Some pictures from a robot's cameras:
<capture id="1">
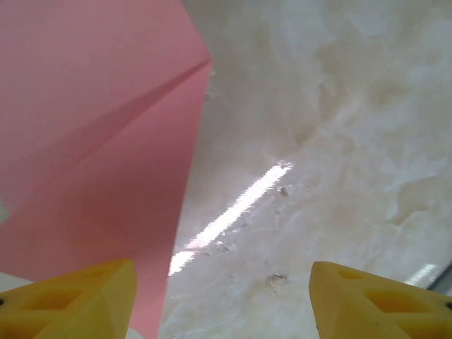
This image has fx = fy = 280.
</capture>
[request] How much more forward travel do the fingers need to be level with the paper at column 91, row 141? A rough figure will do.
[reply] Around 2 inches
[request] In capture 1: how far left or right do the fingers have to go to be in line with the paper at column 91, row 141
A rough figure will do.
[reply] 2 inches to the left
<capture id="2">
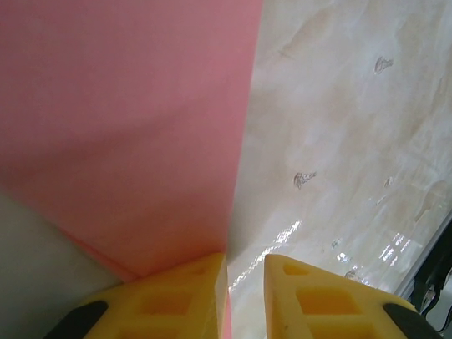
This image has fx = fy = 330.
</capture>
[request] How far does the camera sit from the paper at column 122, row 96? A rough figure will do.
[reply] Around 2 inches
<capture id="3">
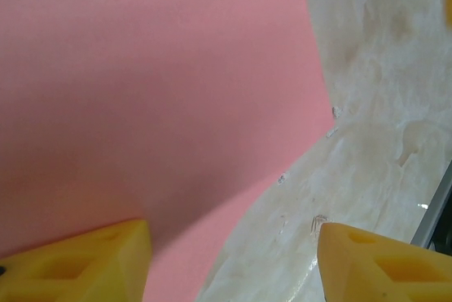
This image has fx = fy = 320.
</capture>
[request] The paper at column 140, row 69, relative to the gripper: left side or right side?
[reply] Left
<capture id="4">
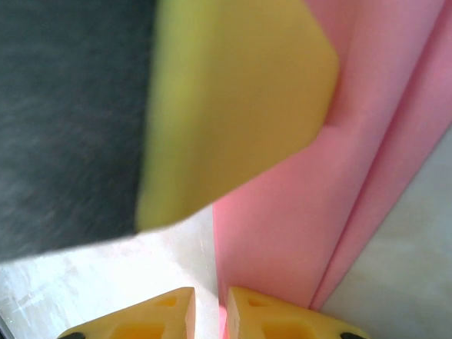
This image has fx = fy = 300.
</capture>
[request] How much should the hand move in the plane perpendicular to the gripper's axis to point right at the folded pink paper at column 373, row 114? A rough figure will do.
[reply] 1 inch to the right, 2 inches up
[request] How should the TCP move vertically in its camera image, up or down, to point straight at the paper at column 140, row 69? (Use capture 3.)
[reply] Up
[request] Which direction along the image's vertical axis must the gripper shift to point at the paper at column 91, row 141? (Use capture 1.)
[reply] Up
